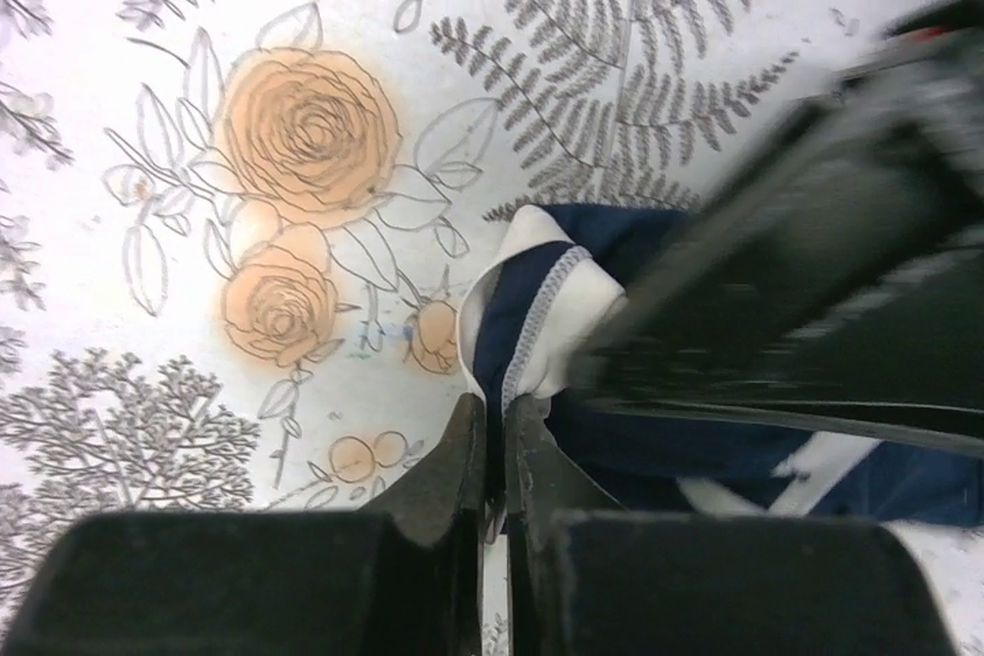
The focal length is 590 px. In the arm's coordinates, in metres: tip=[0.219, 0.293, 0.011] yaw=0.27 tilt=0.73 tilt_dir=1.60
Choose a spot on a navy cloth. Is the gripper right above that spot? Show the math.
Navy cloth: pixel (914, 484)
Going straight down, the gripper lands at: (489, 397)
Gap right in the picture ~ 0.134 m
Gap up in the picture ~ -0.035 m
Picture right, in the arm's axes = (cos(yaw), sin(yaw)) = (cos(0.27), sin(0.27)) = (0.964, 0.267)
Picture up, in the arm's axes = (-sin(yaw), cos(yaw)) = (-0.267, 0.964)
Move = gap right * picture right + gap up * picture up = 0.134 * (0.964, 0.267) + (-0.035) * (-0.267, 0.964) = (0.139, 0.002) m
Goal = tip + move = (0.219, 0.293) + (0.139, 0.002) = (0.358, 0.295) m
Distance to move = sqrt(0.139**2 + 0.002**2) = 0.139 m
Lined up (within 0.02 m)? 0.139 >= 0.02, so no
